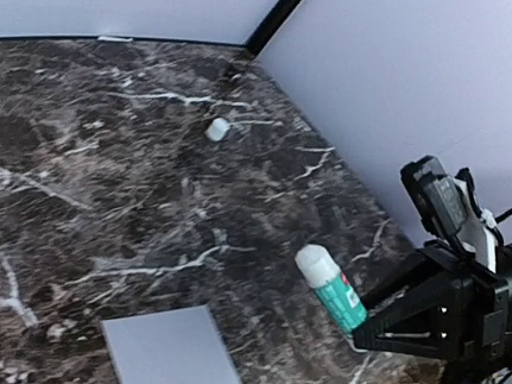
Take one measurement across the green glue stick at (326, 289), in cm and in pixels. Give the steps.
Actual size ≈ 2.2 cm
Edge pixels: (317, 297), (345, 277)
Size in the image = √((345 − 317)² + (297 − 277)²) = 34 px
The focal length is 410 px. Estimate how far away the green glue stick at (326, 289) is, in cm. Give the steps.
Distance from the camera = focal length × actual size ÷ size in the image = 410 × 2.2 ÷ 34 = 26.5 cm
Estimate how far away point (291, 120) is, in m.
0.752
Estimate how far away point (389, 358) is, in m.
0.503
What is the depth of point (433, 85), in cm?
74.1
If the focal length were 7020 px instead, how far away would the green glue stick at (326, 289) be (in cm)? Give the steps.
Distance from the camera = focal length × actual size ÷ size in the image = 7020 × 2.2 ÷ 34 = 454.2 cm
